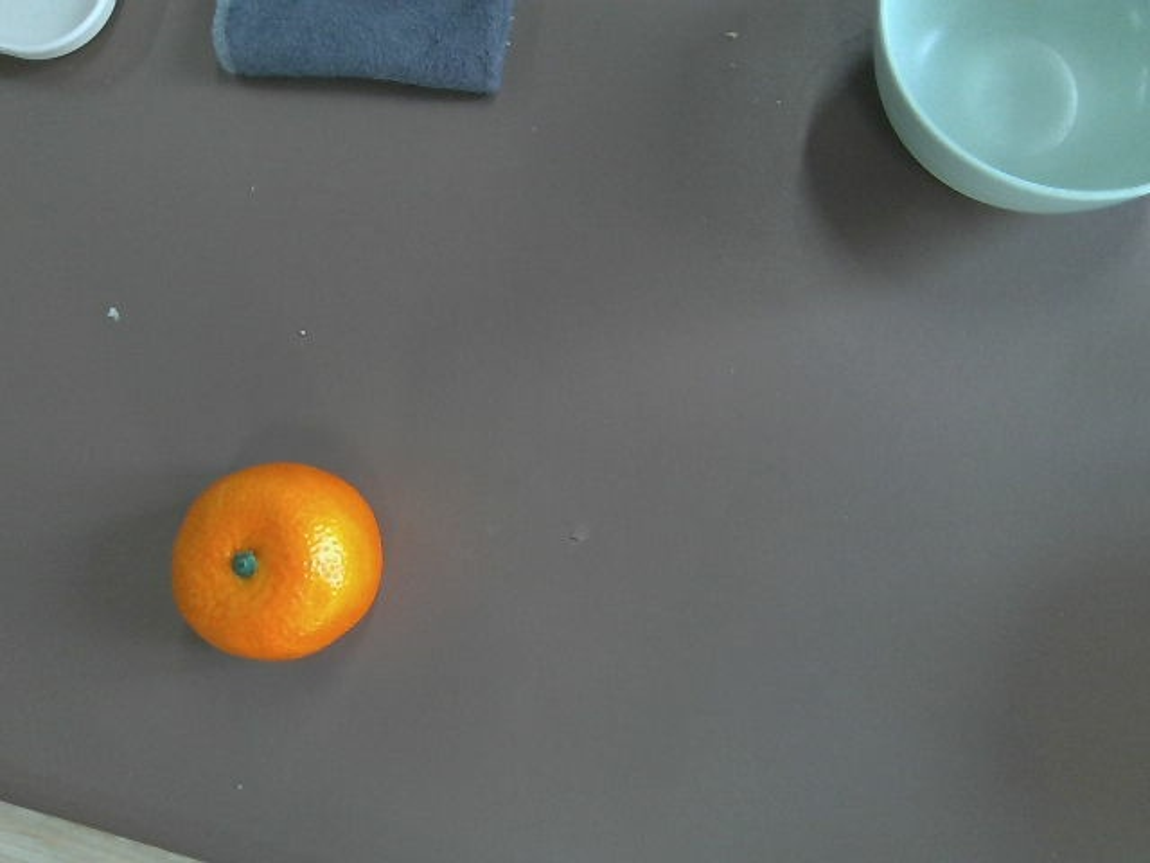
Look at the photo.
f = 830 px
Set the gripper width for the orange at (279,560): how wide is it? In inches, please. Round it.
~3 inches.
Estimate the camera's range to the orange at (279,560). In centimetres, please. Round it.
~28 centimetres.
